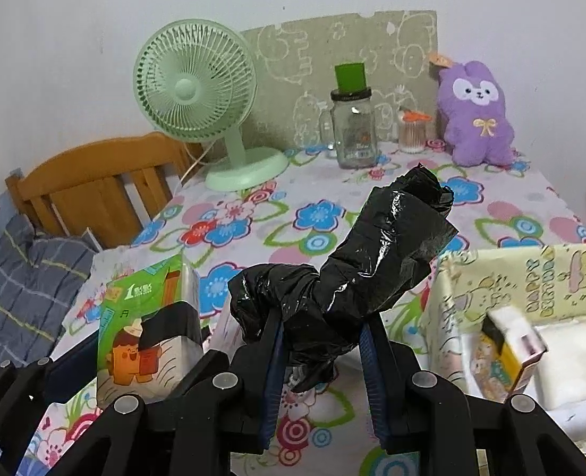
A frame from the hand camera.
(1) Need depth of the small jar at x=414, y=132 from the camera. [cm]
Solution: ~56.4 cm
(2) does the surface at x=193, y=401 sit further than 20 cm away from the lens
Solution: No
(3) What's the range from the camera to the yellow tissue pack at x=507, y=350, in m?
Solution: ~0.159 m
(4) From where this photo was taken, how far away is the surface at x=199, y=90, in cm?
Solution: ~45.1 cm
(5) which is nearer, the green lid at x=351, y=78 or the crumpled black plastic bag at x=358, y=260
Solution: The crumpled black plastic bag
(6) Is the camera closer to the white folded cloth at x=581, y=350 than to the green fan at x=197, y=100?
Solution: Yes
